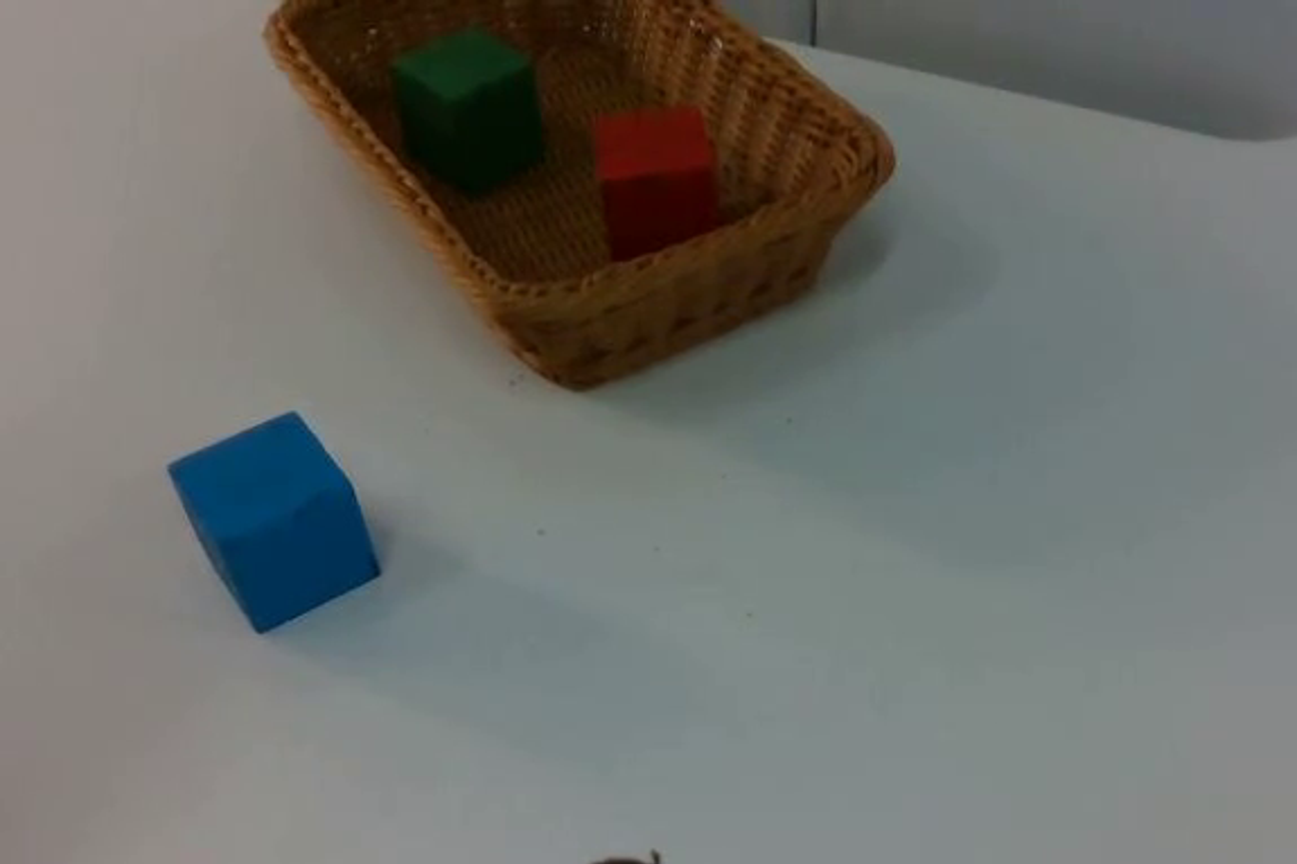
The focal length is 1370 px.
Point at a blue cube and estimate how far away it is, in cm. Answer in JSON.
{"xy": [271, 519], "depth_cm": 47.3}
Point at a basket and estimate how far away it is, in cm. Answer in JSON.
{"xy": [675, 294], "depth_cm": 55.8}
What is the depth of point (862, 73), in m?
0.748
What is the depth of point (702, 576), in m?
0.515
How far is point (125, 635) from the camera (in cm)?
50.2
